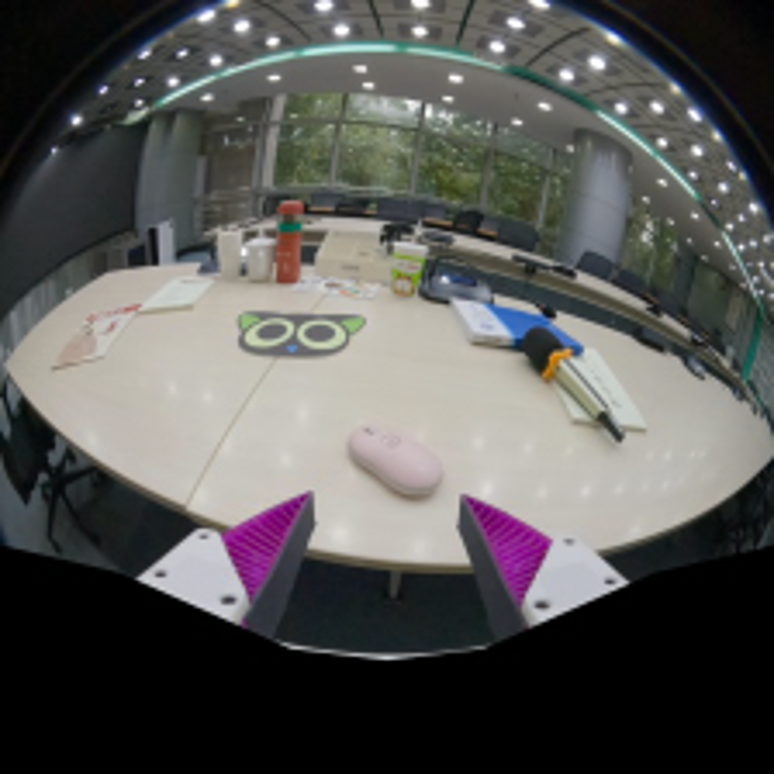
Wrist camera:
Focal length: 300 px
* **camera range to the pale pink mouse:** 281 mm.
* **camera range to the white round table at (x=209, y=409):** 333 mm.
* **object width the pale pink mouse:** 48 mm.
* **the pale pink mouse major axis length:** 102 mm.
